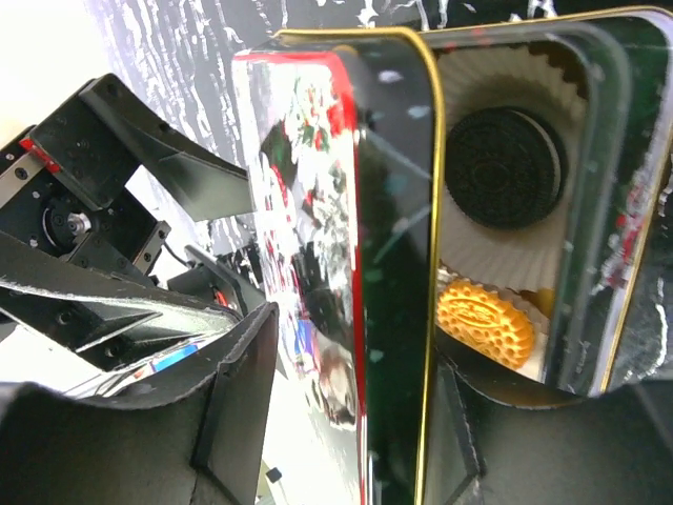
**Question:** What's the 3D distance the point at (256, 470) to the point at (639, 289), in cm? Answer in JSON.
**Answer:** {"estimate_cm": 13.9}

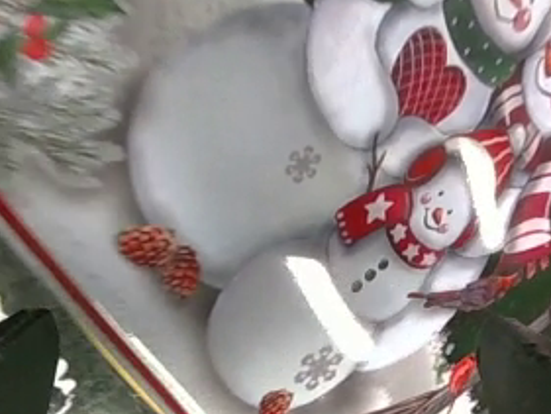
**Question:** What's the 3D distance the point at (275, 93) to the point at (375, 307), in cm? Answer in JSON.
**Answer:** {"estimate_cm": 5.5}

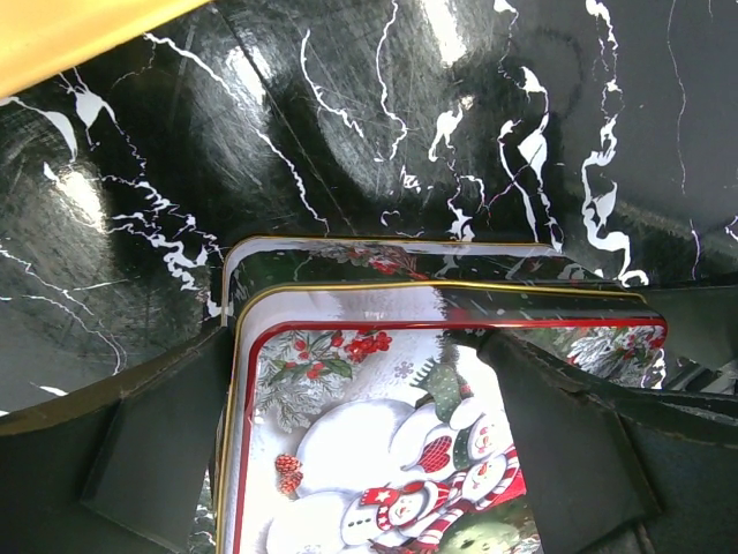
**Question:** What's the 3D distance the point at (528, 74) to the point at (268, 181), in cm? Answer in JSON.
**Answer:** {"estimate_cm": 11.5}

